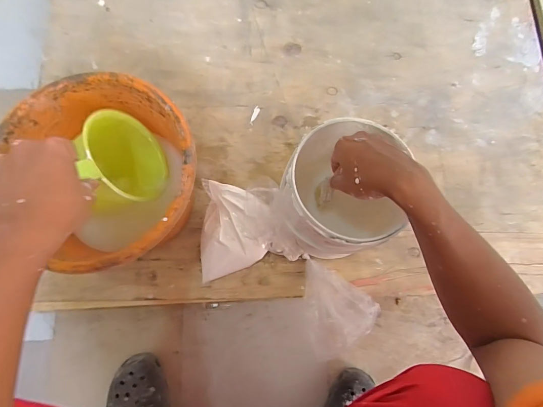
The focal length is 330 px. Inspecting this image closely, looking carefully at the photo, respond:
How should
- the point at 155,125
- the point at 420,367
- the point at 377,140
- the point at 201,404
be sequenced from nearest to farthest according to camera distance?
1. the point at 420,367
2. the point at 377,140
3. the point at 155,125
4. the point at 201,404

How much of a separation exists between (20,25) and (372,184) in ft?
3.08

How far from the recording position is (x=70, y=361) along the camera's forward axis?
2.124 ft

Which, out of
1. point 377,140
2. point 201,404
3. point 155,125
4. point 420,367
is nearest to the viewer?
point 420,367

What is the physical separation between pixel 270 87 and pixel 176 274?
1.352 feet

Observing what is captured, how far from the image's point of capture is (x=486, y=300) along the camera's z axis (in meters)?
0.34

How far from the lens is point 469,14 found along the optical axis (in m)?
0.72

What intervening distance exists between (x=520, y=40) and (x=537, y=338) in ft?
2.28

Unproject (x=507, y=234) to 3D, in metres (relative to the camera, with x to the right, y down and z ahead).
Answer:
(0.433, 0.056, 0.582)

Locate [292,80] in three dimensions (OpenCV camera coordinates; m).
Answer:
(0.044, -0.257, 0.679)

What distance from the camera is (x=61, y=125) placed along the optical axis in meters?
0.52

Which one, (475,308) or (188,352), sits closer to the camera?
(475,308)

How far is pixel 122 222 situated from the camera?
0.57m

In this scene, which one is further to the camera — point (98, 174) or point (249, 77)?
point (249, 77)

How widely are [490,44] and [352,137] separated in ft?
1.78

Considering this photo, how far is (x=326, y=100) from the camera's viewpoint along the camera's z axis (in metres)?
0.67

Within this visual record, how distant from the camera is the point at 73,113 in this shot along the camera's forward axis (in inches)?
20.36

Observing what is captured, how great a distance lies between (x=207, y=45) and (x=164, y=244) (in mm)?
422

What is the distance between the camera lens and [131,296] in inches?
23.17

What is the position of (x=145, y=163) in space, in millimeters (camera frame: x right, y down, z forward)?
(-200, -65, 531)

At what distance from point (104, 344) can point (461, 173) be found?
778 mm

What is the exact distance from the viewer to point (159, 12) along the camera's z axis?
0.72 metres
